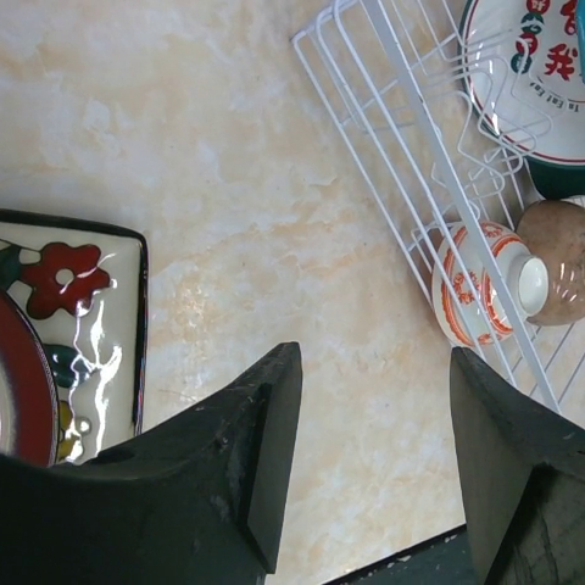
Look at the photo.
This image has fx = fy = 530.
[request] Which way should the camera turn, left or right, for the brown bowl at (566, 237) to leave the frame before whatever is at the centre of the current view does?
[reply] left
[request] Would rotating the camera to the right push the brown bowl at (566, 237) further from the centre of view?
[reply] no
